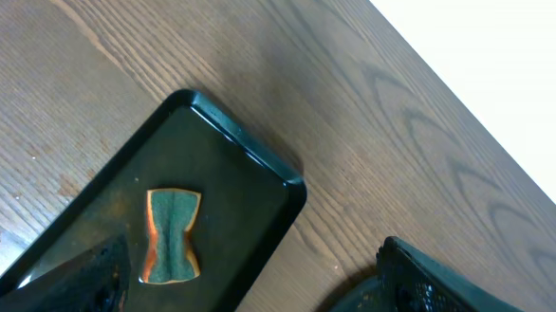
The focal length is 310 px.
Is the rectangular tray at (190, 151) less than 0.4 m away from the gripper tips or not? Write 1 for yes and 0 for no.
1
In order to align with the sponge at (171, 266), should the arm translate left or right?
Left
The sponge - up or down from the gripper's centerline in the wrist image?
Down
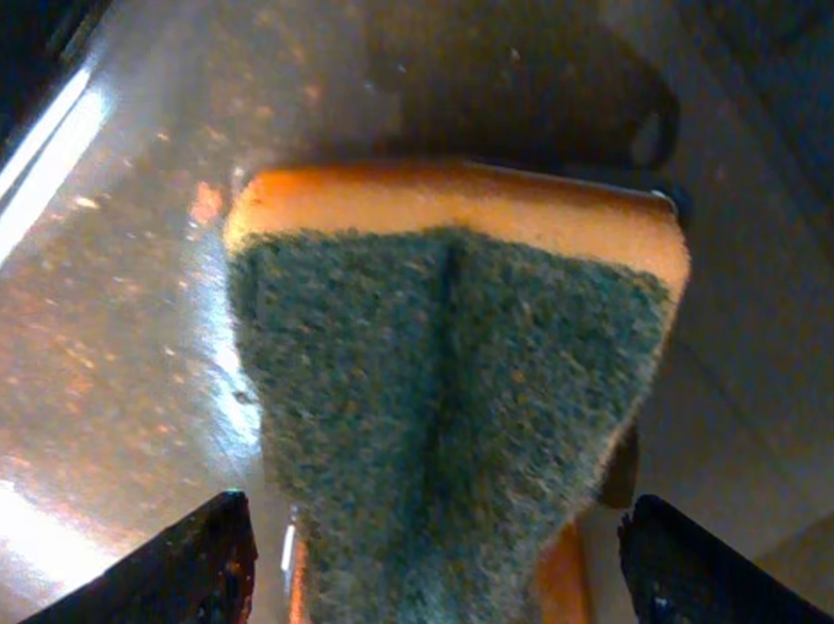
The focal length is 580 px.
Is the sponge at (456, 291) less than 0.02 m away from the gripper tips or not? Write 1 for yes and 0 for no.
0
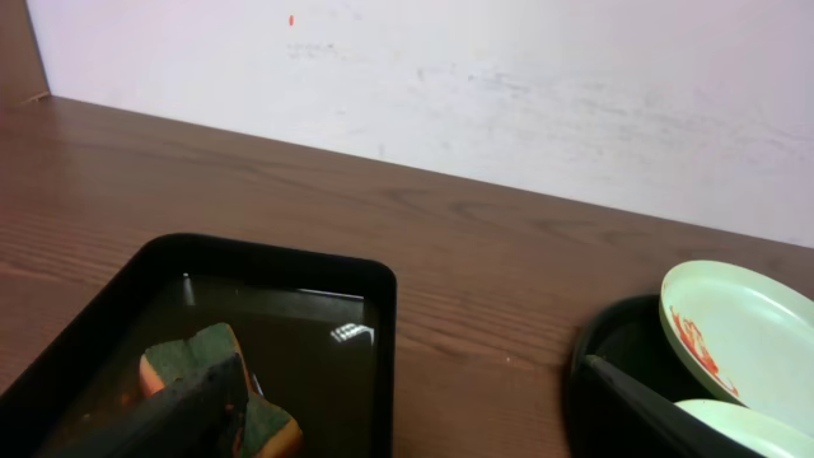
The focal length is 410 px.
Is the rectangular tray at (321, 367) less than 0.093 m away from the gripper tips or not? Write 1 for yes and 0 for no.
0
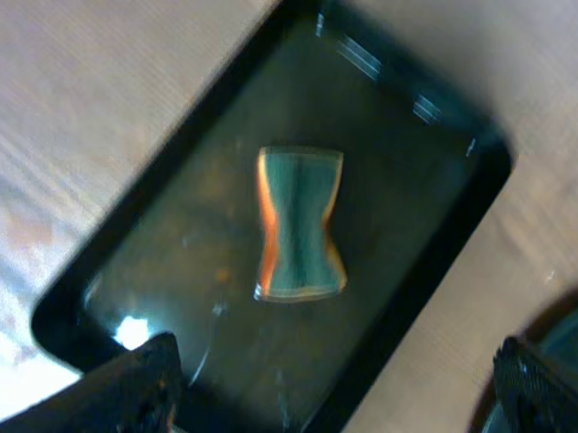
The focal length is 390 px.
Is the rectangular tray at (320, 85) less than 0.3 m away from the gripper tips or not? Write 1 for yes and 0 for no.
1
